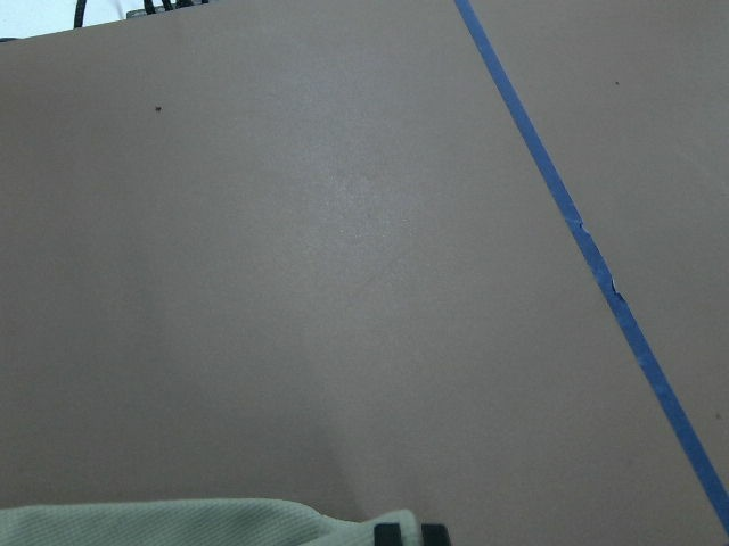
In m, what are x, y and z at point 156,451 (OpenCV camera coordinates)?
(-0.098, 0.084, 0.245)

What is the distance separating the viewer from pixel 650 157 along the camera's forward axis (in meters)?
0.33

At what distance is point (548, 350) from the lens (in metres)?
0.28

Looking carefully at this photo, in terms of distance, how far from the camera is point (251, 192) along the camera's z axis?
30.2 cm

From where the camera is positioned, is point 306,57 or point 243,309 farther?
point 306,57

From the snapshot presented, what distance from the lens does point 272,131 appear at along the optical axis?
319mm

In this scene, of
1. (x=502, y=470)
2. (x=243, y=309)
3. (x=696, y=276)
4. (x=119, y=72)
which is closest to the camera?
(x=502, y=470)

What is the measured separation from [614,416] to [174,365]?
0.22 meters

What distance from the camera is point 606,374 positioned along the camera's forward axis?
0.27 meters

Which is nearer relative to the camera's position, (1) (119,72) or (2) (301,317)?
(2) (301,317)

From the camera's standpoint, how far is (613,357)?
0.28 meters

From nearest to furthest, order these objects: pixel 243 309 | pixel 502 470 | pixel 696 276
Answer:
pixel 502 470, pixel 243 309, pixel 696 276

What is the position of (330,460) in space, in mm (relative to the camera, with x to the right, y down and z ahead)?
(-17, 89, 248)

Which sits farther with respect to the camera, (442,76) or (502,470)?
(442,76)

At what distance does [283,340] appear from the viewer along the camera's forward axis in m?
0.27

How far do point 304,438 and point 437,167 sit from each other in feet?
0.57

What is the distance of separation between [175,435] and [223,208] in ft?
0.40

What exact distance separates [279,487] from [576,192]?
0.23 meters

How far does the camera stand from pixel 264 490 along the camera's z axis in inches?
9.50

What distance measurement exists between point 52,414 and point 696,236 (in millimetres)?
359

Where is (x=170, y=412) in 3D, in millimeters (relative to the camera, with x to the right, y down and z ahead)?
(-94, 68, 252)

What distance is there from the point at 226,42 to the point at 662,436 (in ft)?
1.13

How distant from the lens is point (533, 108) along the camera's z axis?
13.32 inches
